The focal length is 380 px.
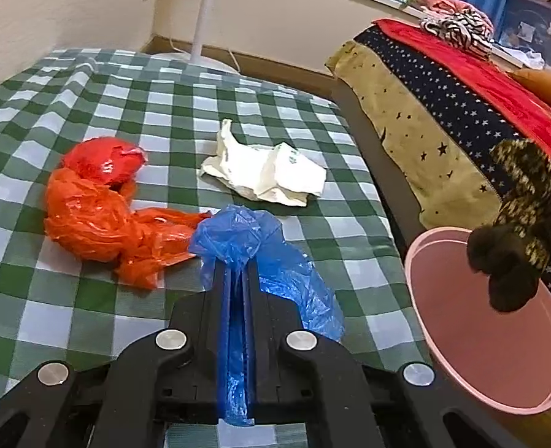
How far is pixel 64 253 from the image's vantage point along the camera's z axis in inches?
9.54

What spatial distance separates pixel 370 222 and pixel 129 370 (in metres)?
0.329

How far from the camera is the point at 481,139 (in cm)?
55.2

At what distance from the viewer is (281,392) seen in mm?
73

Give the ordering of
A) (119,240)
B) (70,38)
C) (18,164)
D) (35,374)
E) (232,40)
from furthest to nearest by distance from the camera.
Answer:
(232,40)
(70,38)
(18,164)
(119,240)
(35,374)

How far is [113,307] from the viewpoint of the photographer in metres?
0.230

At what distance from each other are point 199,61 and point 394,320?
130.4 centimetres

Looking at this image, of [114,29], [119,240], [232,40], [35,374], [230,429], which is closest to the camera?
[35,374]

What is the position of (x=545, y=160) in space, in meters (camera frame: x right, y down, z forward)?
(0.156, -0.029, 0.174)

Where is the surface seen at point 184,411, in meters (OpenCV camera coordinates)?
(-0.017, 0.039, 0.069)

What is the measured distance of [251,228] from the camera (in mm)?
131

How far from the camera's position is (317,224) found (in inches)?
13.95

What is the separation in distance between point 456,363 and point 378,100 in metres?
0.671

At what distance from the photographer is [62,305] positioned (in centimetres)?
21.5

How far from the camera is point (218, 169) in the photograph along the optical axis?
0.360m

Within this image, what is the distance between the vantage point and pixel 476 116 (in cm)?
57.2

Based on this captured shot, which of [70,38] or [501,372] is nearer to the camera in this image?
[501,372]

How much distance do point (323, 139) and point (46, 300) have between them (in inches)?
15.06

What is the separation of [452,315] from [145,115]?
0.490 metres

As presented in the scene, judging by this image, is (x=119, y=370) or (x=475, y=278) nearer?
(x=119, y=370)

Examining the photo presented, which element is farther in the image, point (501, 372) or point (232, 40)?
point (232, 40)

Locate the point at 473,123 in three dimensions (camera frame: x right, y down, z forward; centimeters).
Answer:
(34.7, -16.1, 57.3)

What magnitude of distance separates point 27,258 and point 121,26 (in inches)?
36.34
